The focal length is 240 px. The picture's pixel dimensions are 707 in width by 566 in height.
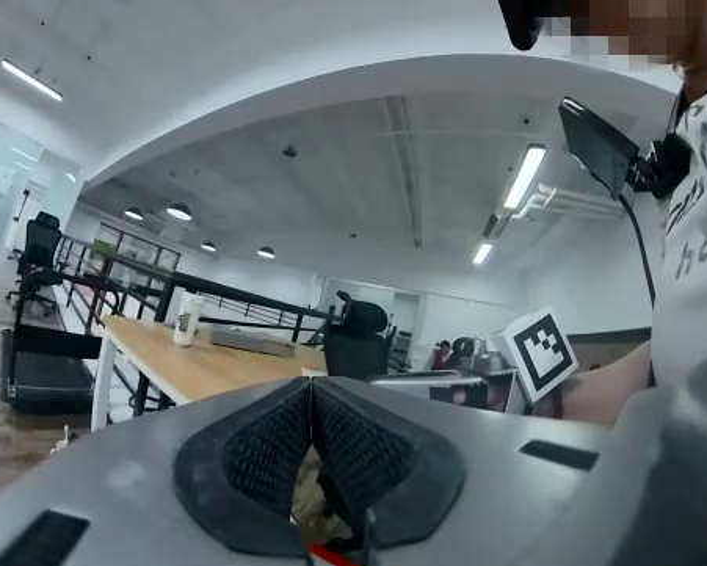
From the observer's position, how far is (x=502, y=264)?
19.382ft

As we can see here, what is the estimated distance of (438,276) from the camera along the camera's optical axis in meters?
6.11

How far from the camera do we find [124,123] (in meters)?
2.54

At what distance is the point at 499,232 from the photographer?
11.949 feet

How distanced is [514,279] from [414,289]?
2646 mm

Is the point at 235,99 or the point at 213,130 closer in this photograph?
the point at 235,99

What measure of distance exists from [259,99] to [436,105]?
7.004ft

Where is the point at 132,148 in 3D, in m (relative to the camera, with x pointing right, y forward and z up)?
(-2.572, 1.789, 1.608)

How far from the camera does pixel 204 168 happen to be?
4217 mm

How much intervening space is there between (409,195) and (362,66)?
11.315 feet

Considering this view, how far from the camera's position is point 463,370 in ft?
0.78

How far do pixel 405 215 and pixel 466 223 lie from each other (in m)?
1.28

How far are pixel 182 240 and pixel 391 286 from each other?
20.456 feet

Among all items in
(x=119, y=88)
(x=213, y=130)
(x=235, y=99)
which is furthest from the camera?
(x=119, y=88)

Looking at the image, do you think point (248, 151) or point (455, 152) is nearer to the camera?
point (455, 152)

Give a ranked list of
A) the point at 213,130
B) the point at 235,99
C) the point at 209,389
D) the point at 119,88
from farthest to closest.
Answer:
the point at 119,88
the point at 213,130
the point at 235,99
the point at 209,389

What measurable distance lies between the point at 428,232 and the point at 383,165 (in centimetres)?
247.6

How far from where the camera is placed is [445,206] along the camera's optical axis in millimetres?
4347

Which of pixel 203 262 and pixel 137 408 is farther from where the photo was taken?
pixel 203 262

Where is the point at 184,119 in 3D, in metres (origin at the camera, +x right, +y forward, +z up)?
(-1.383, 1.404, 1.392)

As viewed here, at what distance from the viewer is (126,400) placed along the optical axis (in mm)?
1016

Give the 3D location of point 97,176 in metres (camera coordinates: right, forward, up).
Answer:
(-4.260, 2.342, 1.784)

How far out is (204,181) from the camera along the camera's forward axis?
471.7 centimetres
